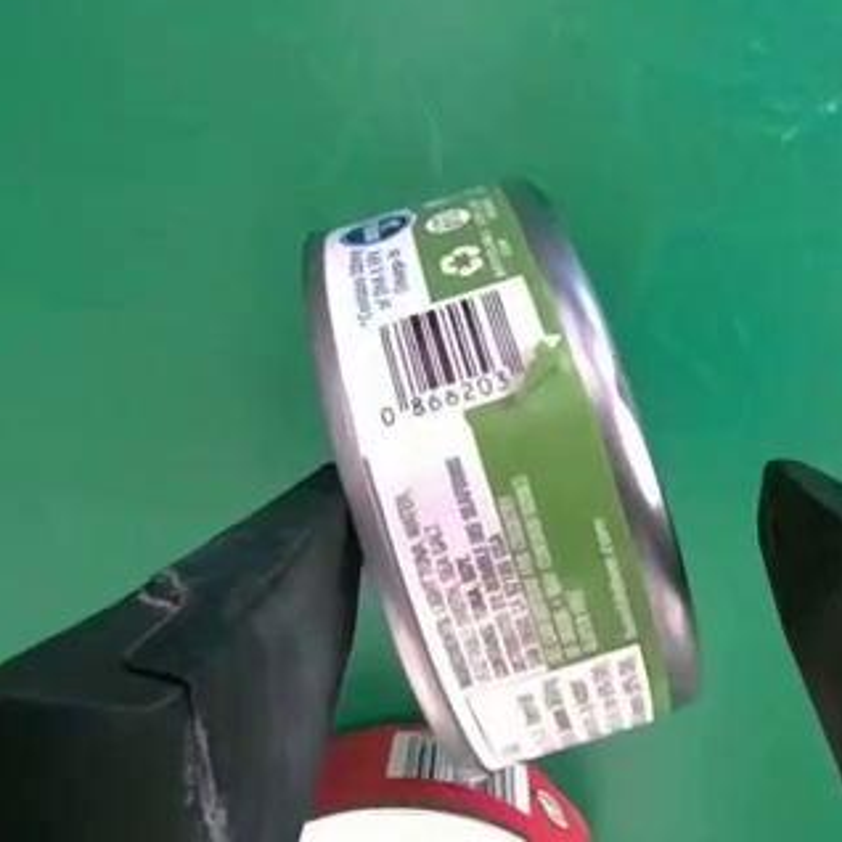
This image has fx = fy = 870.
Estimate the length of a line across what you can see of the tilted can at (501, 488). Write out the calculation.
Actual size ≈ 6.9 cm
Edges: (409, 212), (586, 742)
Apparent size = √((586 − 409)² + (742 − 212)²) = 559 px
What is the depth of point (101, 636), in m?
0.06
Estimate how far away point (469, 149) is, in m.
0.17
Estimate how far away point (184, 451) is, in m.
0.18
